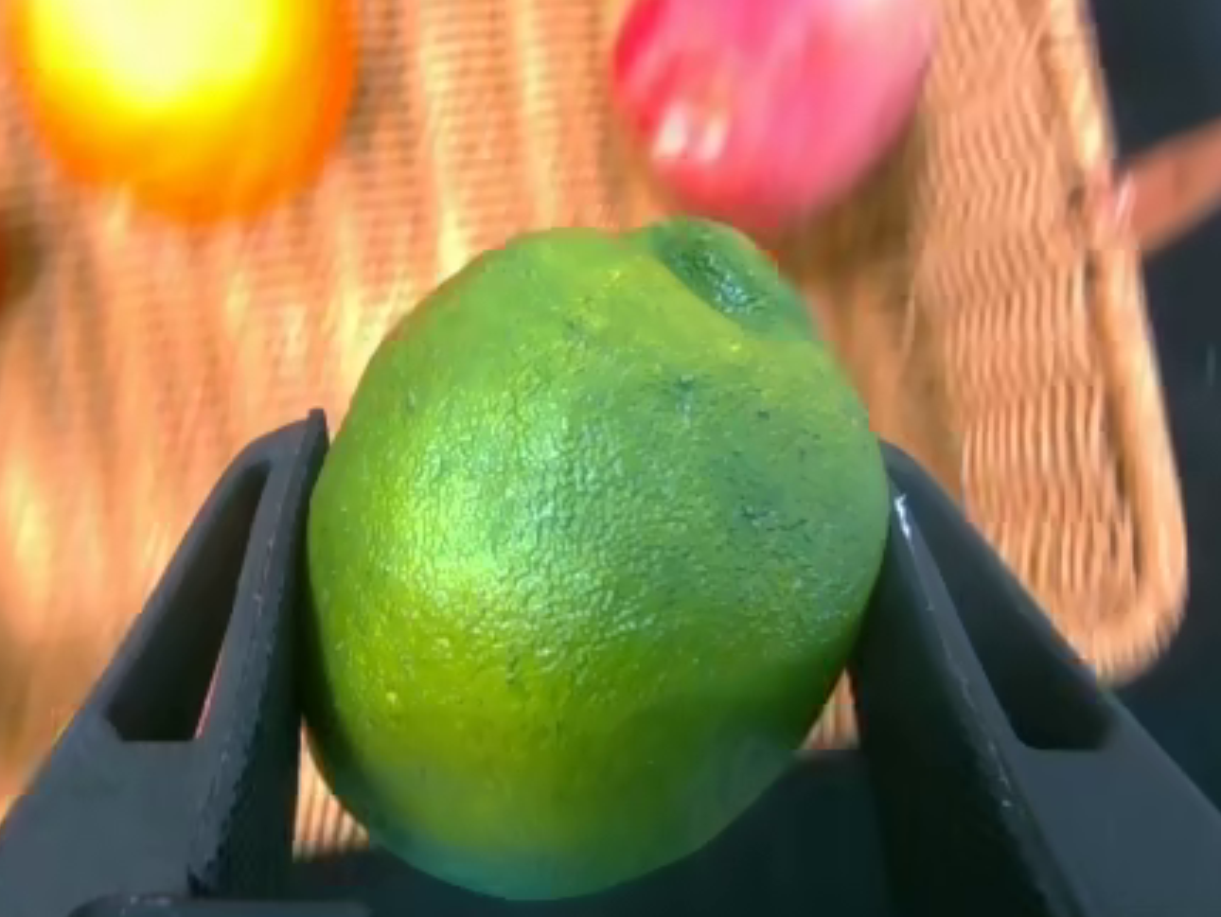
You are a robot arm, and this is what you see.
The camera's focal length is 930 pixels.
A gripper closing on the green lime-like fruit @ (603,498) needs an opening of about 60 millimetres.
The direct distance between the pink fruit @ (768,63) and the green lime-like fruit @ (603,498) works out to 161 millimetres.
Between the green lime-like fruit @ (603,498) and the pink fruit @ (768,63), the greater distance from the camera belongs to the pink fruit.
